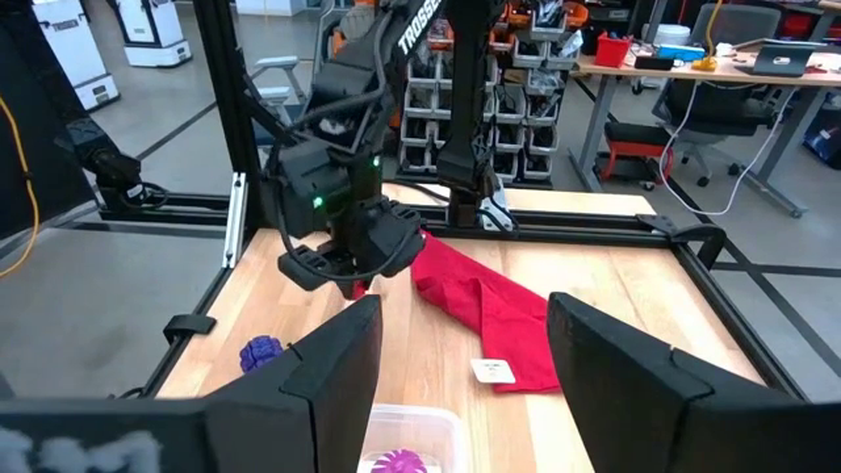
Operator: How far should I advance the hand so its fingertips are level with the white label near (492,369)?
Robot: 322mm.
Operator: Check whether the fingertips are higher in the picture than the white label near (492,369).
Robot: Yes.
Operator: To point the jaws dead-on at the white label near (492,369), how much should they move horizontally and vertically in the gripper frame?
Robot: 72mm to the right, 268mm down.
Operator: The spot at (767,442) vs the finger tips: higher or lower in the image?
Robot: Lower.
